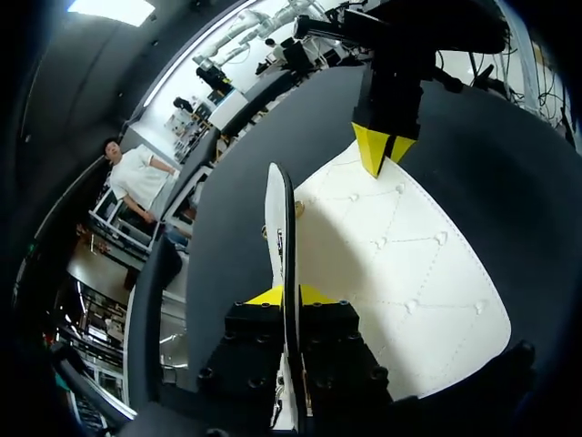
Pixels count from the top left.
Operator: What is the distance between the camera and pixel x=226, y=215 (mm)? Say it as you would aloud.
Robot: four hundred thirty-seven millimetres
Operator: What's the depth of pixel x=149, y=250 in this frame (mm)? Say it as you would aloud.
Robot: two thousand one hundred ninety-eight millimetres
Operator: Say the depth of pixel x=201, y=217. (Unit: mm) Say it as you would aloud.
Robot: five hundred seventy-six millimetres
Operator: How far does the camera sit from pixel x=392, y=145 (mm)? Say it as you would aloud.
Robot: one hundred thirty millimetres
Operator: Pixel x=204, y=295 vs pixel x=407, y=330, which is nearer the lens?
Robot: pixel x=407, y=330
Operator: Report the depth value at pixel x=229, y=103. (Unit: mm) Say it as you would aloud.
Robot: one thousand three hundred eleven millimetres
